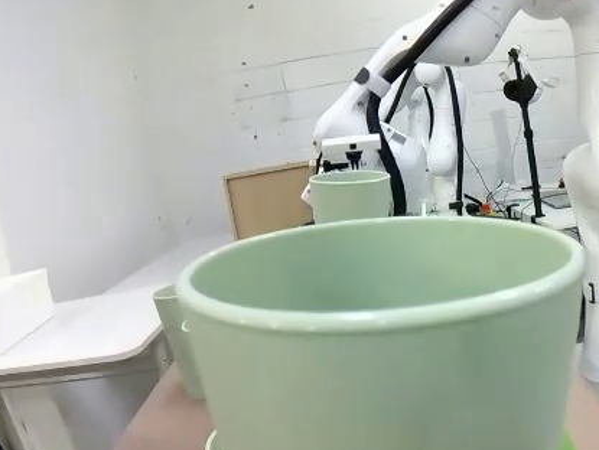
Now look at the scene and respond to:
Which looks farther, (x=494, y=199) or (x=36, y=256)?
(x=494, y=199)

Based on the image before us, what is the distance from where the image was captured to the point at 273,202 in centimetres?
240.6

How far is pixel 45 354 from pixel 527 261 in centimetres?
126.4

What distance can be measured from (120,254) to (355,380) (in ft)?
9.600

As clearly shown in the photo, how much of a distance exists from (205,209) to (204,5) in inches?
57.72

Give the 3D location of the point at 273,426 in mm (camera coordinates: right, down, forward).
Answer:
(-4, 30, 74)

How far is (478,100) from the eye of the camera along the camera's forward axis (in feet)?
10.203

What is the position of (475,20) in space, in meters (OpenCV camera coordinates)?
(0.235, -0.287, 0.656)

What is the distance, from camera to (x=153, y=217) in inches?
135.50

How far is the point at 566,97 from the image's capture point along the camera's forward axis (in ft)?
10.406

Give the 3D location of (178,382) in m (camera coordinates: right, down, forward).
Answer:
(-0.199, 0.249, 0.797)

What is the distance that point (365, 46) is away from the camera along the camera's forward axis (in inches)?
137.63

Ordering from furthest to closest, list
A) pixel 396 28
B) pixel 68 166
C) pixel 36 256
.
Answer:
pixel 396 28
pixel 68 166
pixel 36 256

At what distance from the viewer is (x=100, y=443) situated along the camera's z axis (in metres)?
1.999

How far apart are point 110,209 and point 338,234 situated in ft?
9.345

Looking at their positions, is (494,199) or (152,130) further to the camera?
(152,130)

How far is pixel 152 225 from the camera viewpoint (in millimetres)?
3370

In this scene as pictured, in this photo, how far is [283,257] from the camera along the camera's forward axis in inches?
5.07

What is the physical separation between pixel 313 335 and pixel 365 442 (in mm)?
18

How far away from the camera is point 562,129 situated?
3196 mm

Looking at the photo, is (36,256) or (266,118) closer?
(36,256)

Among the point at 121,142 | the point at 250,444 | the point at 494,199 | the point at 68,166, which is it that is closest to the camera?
the point at 250,444
